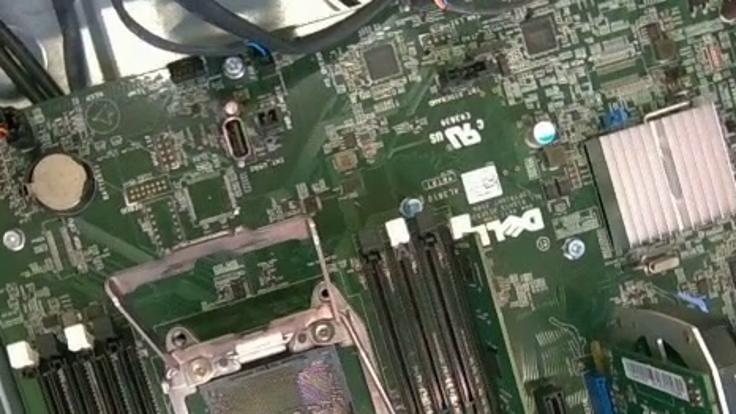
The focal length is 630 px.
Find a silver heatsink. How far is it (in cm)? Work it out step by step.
Pixel: (662, 171)
Endpoints: (602, 198), (728, 156)
Size in pixels = sqrt((728 - 602)**2 + (198 - 156)**2) = 133 px
Physical size ~ 4.6 cm
Distance from the camera = focal length * physical size / size in pixels = 630 * 4.6 / 133 = 21.8 cm
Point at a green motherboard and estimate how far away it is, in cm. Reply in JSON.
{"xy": [441, 182], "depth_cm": 23.1}
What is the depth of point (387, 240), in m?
0.218
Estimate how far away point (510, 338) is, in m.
0.235
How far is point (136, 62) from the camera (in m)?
0.240
